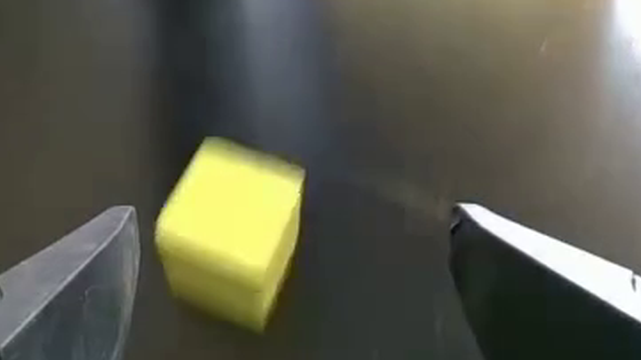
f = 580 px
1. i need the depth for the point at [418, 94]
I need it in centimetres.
Looks like 20.9 centimetres.
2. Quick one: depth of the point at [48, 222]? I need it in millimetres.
Looks like 168 millimetres.
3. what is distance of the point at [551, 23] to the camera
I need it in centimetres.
Maybe 23.4 centimetres.
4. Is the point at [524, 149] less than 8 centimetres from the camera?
No.
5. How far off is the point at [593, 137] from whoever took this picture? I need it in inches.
Approximately 8.0 inches.
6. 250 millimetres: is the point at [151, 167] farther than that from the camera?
No.
